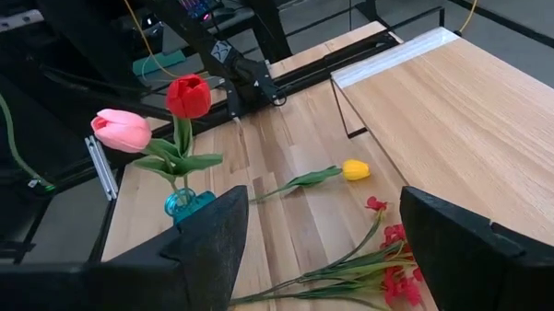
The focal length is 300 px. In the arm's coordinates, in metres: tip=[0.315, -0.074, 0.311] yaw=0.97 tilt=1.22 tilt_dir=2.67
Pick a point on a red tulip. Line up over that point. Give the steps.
Red tulip: at (189, 91)
Spot straight below the gripper: below the image
Error right in the image ≈ -0.097 m
Error up in the image ≈ 0.118 m
Image right, in the arm's axes = (cos(yaw), sin(yaw)) = (cos(0.97), sin(0.97)) = (0.565, 0.825)
Image up, in the arm's axes = (-sin(yaw), cos(yaw)) = (-0.825, 0.565)
Move = error right × image right + error up × image up = -0.097 × (0.565, 0.825) + 0.118 × (-0.825, 0.565) = (-0.152, -0.013) m
Goal = tip + move = (0.315, -0.074) + (-0.152, -0.013) = (0.163, -0.087) m
Distance to move = √((-0.152)² + (-0.013)²) = 0.153 m
Lined up before moving (within 0.02 m)? 0.153 ≥ 0.02, so no
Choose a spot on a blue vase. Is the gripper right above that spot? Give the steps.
Blue vase: at (179, 210)
Spot straight below the gripper: below the image
Error right in the image ≈ -0.259 m
Error up in the image ≈ 0.181 m
Image right, in the arm's axes = (cos(yaw), sin(yaw)) = (cos(0.97), sin(0.97)) = (0.565, 0.825)
Image up, in the arm's axes = (-sin(yaw), cos(yaw)) = (-0.825, 0.565)
Move = error right × image right + error up × image up = -0.259 × (0.565, 0.825) + 0.181 × (-0.825, 0.565) = (-0.296, -0.111) m
Goal = tip + move = (0.315, -0.074) + (-0.296, -0.111) = (0.019, -0.185) m
Distance to move = √((-0.296)² + (-0.111)²) = 0.316 m
Lined up (within 0.02 m)? 0.316 ≥ 0.02, so no
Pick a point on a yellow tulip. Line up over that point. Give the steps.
Yellow tulip: at (355, 168)
Spot straight below the gripper: below the image
Error right in the image ≈ -0.013 m
Error up in the image ≈ 0.271 m
Image right, in the arm's axes = (cos(yaw), sin(yaw)) = (cos(0.97), sin(0.97)) = (0.565, 0.825)
Image up, in the arm's axes = (-sin(yaw), cos(yaw)) = (-0.825, 0.565)
Move = error right × image right + error up × image up = -0.013 × (0.565, 0.825) + 0.271 × (-0.825, 0.565) = (-0.231, 0.142) m
Goal = tip + move = (0.315, -0.074) + (-0.231, 0.142) = (0.084, 0.068) m
Distance to move = √((-0.231)² + 0.142²) = 0.271 m
Lined up before moving (within 0.02 m)? 0.271 ≥ 0.02, so no
